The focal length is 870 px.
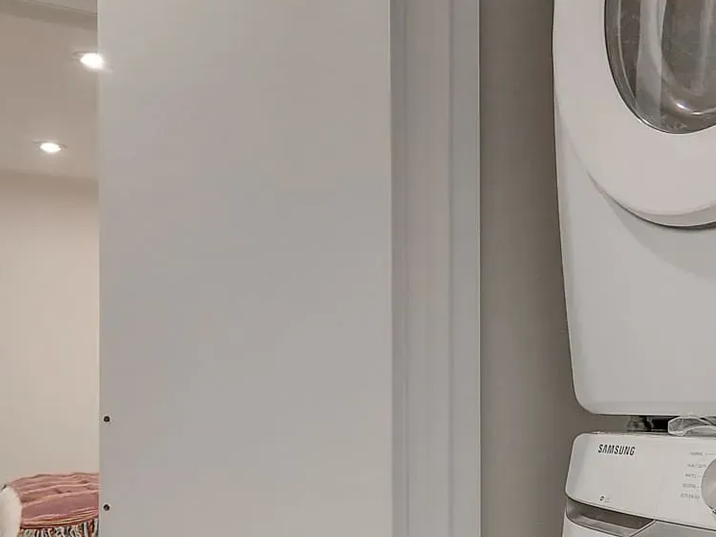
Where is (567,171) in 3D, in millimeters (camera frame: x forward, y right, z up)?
(1133, 280, 126)

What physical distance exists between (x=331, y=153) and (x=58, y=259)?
5.08 meters

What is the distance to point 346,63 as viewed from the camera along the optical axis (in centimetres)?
125

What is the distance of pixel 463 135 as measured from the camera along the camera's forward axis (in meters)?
1.31

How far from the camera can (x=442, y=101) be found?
1.31 m

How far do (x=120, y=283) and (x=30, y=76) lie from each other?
126 inches

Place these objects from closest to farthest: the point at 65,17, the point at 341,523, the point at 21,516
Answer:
the point at 341,523 < the point at 65,17 < the point at 21,516

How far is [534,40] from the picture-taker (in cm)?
139

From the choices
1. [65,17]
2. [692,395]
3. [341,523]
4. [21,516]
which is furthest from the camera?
[21,516]

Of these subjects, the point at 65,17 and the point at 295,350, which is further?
the point at 65,17

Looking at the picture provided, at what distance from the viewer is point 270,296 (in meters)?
1.23

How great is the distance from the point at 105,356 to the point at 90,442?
4970 millimetres

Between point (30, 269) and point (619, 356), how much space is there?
5415mm

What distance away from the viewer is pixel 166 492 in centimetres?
120

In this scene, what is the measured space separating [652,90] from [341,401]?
57 cm

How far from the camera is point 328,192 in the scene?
1235 millimetres

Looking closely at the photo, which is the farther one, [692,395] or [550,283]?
[550,283]

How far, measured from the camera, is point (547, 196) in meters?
1.38

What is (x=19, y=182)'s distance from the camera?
5953 millimetres

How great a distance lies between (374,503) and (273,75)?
60 cm

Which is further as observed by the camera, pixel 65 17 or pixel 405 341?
pixel 65 17

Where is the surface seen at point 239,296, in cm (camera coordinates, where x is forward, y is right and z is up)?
(123, -15, -4)

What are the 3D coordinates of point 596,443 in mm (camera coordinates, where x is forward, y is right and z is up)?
(1060, 306, -224)
